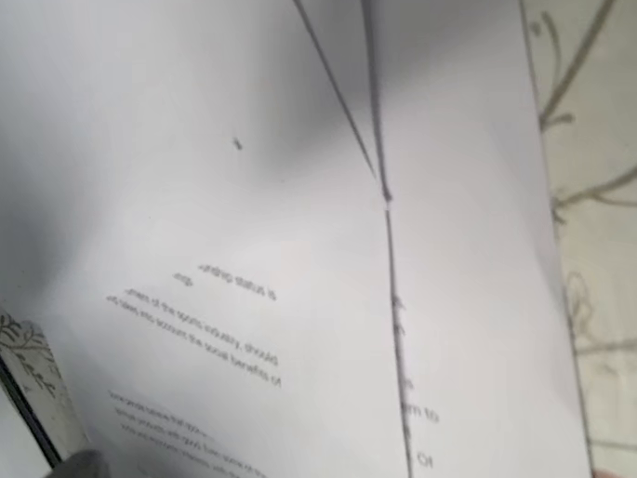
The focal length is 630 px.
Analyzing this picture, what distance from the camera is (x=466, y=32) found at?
3.50 inches

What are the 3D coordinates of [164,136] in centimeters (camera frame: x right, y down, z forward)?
(-3.5, -2.4, 15.3)

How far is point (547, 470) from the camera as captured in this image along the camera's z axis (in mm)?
119

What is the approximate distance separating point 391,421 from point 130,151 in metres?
0.09

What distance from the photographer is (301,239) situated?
5.38 inches

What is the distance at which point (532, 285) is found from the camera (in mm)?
102

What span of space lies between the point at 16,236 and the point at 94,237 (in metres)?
0.06

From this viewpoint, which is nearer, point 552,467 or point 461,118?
point 461,118

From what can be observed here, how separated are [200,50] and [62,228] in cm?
10.1

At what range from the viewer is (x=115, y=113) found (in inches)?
6.39

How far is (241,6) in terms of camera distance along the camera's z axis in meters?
0.12

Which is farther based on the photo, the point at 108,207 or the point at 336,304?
the point at 108,207

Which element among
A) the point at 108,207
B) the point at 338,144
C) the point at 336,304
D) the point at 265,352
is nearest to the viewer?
the point at 338,144

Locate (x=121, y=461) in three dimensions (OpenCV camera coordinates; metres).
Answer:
(-0.069, 0.074, 0.265)

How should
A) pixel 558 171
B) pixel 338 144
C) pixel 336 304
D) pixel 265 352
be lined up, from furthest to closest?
pixel 265 352 → pixel 336 304 → pixel 338 144 → pixel 558 171

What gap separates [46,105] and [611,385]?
157 mm

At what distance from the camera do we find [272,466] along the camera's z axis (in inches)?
7.46

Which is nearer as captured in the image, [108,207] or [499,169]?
[499,169]

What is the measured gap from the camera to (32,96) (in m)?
0.19

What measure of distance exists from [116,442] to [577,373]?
7.80 inches

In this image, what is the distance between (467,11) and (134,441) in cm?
20.4

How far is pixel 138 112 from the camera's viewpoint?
15.6cm

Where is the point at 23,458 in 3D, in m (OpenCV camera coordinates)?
(-0.129, 0.089, 0.332)
